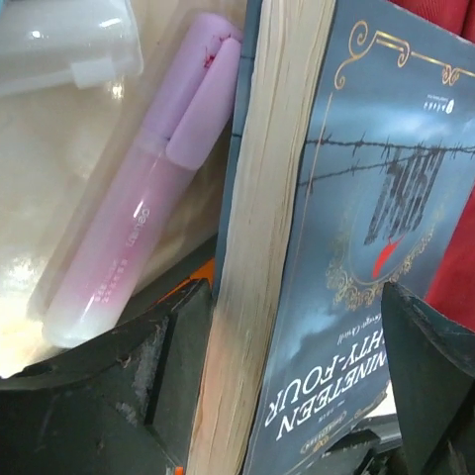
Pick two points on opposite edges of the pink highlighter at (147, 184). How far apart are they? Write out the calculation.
True size ≈ 2.0 cm
Endpoints: (120, 170), (178, 200)
Size in pixels = sqrt((178 - 120)^2 + (200 - 170)^2) = 65 px
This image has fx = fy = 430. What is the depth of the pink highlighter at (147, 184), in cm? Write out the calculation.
Distance from the camera = focal length * true size / size in pixels = 430 * 2.0 / 65 = 13.2 cm
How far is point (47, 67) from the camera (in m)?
0.110
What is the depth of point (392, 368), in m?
0.129
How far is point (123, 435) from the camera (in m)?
0.075
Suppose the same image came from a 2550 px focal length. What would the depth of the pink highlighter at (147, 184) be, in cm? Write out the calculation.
Distance from the camera = focal length * true size / size in pixels = 2550 * 2.0 / 65 = 78.5 cm
